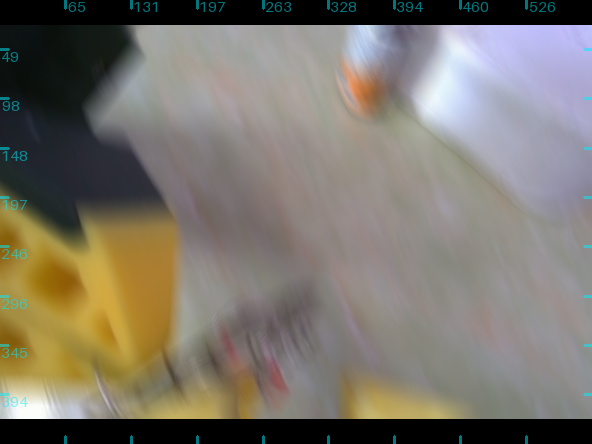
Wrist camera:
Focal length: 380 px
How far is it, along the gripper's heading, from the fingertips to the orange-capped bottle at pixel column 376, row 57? 30.9 centimeters.
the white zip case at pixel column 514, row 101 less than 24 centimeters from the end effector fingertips No.
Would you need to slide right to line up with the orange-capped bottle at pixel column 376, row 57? Yes.
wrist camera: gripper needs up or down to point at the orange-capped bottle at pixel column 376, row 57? Up.
